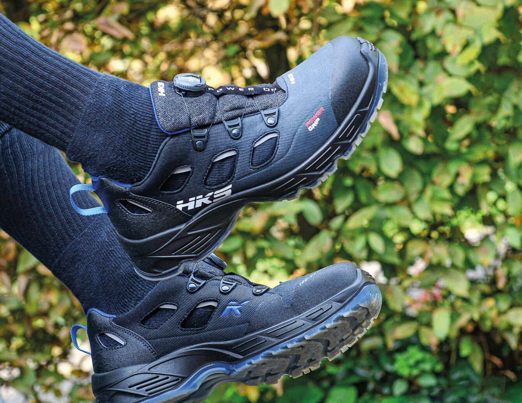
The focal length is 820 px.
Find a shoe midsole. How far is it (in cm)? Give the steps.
Pixel: (231, 348)
Edges: (94, 392), (374, 283)
Apparent size = √((374 − 94)² + (392 − 283)²) = 300 px
True size ≈ 28.4 cm
Depth = focal length × true size / apparent size = 820 × 28.4 / 300 = 77.6 cm
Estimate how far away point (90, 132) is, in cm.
69.2
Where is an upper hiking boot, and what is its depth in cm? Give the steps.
Pixel: (241, 151)
Edges: (118, 232), (382, 57)
Apparent size = √((382 − 118)² + (232 − 57)²) = 317 px
True size ≈ 28.0 cm
Depth = focal length × true size / apparent size = 820 × 28.0 / 317 = 72.4 cm
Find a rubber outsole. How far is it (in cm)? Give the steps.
Pixel: (230, 209)
Edges: (142, 276), (387, 86)
Apparent size = √((387 − 142)² + (276 − 86)²) = 310 px
True size ≈ 27.4 cm
Depth = focal length × true size / apparent size = 820 × 27.4 / 310 = 72.5 cm
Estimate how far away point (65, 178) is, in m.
0.81
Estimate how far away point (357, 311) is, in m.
0.76
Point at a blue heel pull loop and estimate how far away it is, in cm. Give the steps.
Pixel: (84, 210)
Edges: (73, 186), (96, 215)
Apparent size = √((96 − 73)² + (215 − 186)²) = 37 px
True size ≈ 3.4 cm
Depth = focal length × true size / apparent size = 820 × 3.4 / 37 = 75.4 cm
